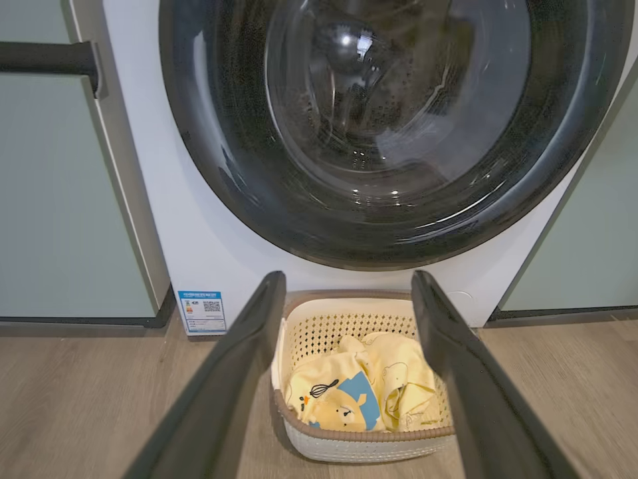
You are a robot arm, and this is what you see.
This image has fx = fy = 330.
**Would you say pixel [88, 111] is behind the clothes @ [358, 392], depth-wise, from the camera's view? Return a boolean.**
False

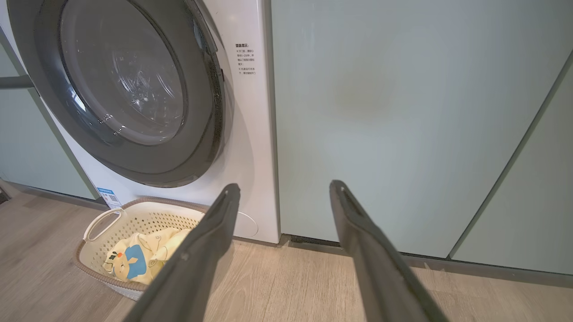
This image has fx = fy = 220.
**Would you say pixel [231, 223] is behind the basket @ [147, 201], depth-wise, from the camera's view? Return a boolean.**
False

